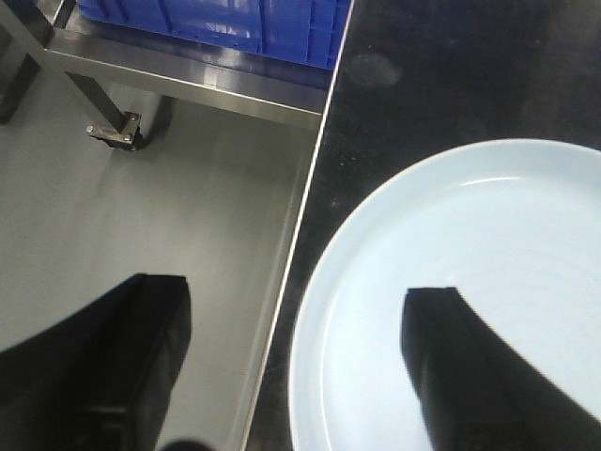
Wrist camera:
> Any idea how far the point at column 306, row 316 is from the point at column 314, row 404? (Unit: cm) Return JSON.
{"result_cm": 3.1}
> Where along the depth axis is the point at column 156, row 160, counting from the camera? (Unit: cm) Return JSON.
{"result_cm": 108.9}
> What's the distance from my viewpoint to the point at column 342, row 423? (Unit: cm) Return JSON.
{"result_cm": 17.3}
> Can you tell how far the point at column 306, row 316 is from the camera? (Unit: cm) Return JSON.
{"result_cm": 17.3}
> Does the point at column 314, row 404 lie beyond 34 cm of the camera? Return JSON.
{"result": false}
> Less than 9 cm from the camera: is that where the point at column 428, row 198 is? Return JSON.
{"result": false}
